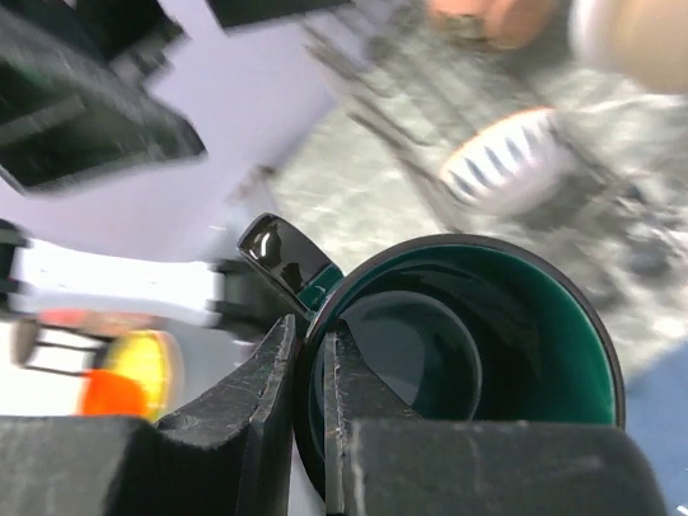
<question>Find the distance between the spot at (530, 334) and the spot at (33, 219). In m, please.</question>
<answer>around 0.784 metres</answer>
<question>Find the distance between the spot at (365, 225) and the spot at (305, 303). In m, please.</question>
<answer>around 0.514 metres</answer>
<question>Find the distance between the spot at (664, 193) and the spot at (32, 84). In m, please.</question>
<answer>around 0.461 metres</answer>
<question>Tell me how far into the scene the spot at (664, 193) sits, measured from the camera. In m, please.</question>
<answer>around 0.429 metres</answer>
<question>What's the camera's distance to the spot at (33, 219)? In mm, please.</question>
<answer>around 736 millimetres</answer>
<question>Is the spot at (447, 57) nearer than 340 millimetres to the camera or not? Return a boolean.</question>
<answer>false</answer>
